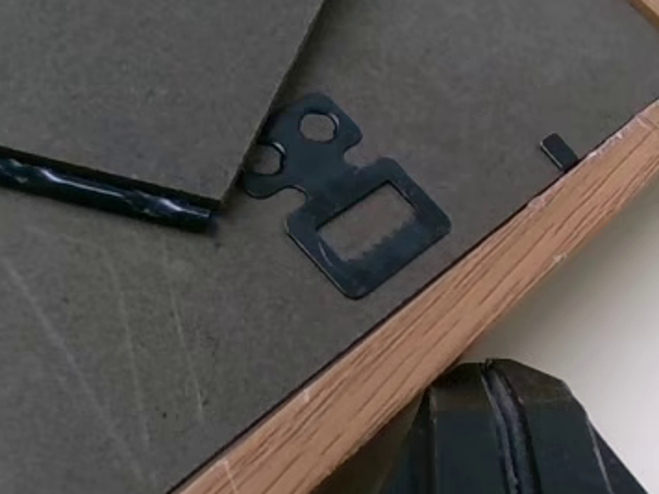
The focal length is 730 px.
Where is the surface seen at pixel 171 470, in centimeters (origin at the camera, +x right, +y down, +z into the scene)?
(-1.7, 2.5, 8.0)

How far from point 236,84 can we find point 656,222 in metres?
0.084

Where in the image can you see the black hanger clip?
(348, 211)

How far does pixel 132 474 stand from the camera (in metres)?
0.080

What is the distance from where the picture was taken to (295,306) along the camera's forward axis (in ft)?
0.309

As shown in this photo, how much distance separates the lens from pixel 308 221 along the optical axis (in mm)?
101

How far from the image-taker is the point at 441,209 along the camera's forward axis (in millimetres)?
105

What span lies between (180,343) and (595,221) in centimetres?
6.0

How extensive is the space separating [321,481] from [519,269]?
0.133 ft

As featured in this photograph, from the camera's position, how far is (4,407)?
84 mm

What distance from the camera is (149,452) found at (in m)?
0.082

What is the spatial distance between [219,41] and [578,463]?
7.6 cm

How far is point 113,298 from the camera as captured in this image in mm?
92

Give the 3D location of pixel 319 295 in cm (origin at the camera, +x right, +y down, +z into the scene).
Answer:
(-0.1, 0.6, 9.6)

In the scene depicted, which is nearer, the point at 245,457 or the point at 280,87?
the point at 245,457

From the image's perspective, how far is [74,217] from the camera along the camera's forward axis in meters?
0.097

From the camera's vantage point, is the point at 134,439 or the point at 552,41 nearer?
the point at 134,439
